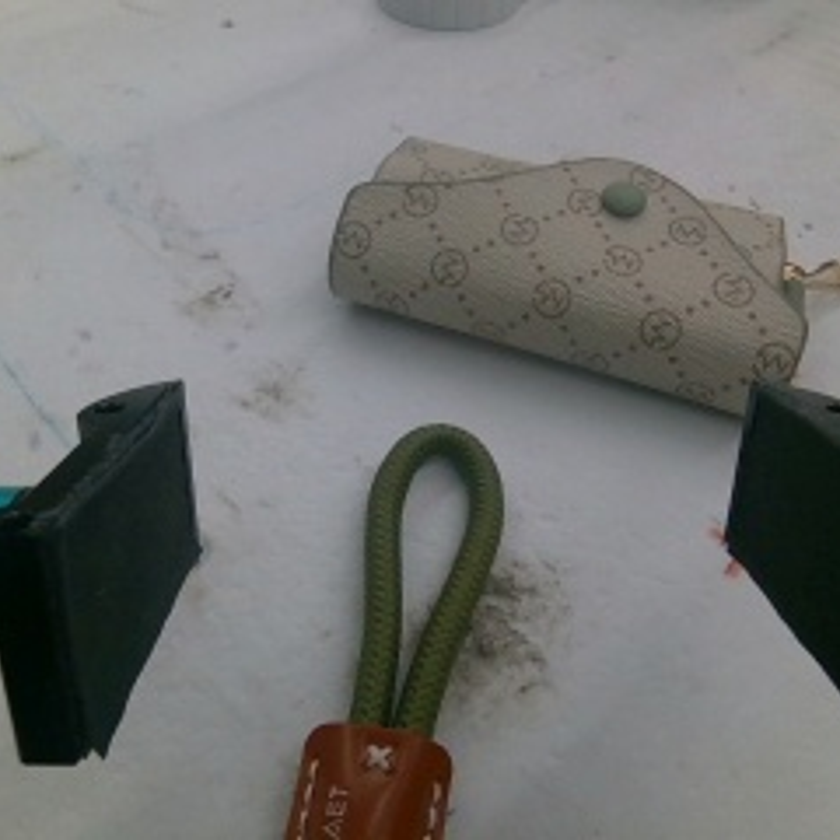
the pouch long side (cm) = 10.6
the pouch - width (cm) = 5.2
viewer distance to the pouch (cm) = 17.2
